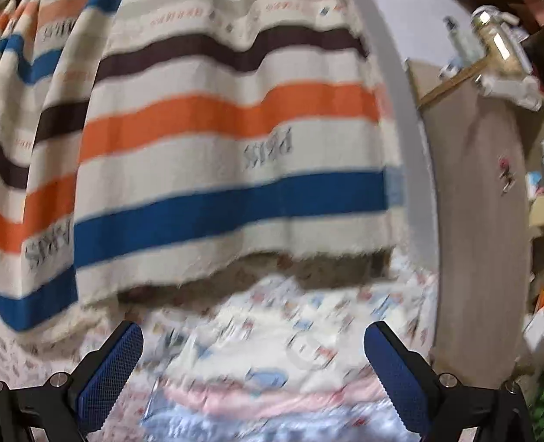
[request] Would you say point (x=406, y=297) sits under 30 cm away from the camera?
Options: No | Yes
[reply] No
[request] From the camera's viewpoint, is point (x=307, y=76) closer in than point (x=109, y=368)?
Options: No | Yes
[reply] No
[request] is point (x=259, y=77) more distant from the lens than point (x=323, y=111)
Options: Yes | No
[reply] Yes
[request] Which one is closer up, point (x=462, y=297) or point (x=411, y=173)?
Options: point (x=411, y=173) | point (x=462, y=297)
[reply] point (x=462, y=297)
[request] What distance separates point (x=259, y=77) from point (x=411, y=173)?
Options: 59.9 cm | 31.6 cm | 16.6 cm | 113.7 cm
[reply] 31.6 cm
